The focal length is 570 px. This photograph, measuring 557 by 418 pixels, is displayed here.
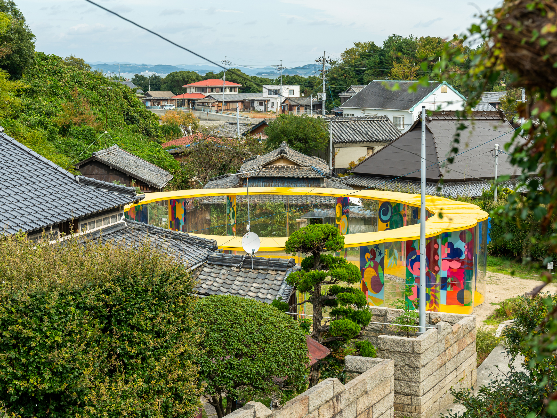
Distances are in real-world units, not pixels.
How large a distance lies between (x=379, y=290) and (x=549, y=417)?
10.9 metres

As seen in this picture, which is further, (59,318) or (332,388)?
(332,388)

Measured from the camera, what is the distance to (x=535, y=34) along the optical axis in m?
2.13

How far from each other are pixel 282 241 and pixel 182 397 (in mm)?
9374

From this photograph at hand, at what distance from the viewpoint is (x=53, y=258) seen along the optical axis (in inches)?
256

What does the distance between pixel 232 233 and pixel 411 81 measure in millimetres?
18702

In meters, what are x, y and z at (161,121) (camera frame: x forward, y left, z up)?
(56.06, 11.55, 8.55)

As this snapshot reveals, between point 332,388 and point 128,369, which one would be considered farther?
point 332,388

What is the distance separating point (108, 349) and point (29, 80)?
3692cm

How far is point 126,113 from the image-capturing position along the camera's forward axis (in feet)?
150

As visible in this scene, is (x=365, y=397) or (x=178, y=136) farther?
(x=178, y=136)

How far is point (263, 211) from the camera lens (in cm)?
2176

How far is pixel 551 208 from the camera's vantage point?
7.65 feet

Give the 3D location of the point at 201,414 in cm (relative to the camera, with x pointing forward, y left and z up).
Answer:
(786, 107, -286)

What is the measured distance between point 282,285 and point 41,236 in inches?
177

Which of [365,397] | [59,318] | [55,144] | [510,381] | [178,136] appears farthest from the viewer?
[178,136]

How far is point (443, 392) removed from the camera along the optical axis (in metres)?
11.2

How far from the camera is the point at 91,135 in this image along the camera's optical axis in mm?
35865

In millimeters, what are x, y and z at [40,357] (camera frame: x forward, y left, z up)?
(5551, 2326, -1450)

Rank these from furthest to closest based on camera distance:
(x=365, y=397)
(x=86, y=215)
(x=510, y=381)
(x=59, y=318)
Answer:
1. (x=86, y=215)
2. (x=365, y=397)
3. (x=510, y=381)
4. (x=59, y=318)

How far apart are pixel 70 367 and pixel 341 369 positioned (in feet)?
18.6

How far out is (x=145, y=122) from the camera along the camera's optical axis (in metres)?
47.3

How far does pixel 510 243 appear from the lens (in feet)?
77.7
